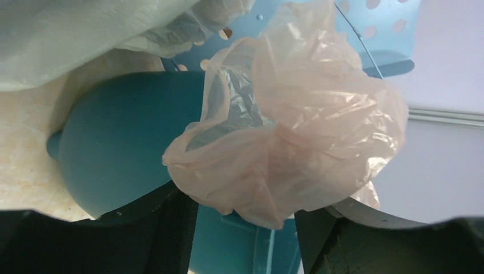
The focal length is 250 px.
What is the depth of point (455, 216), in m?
0.648
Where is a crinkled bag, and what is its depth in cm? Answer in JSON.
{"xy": [296, 135], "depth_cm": 8.4}
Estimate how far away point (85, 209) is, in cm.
26.7
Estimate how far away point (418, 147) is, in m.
0.731
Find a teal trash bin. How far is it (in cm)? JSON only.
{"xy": [128, 118], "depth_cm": 22.5}
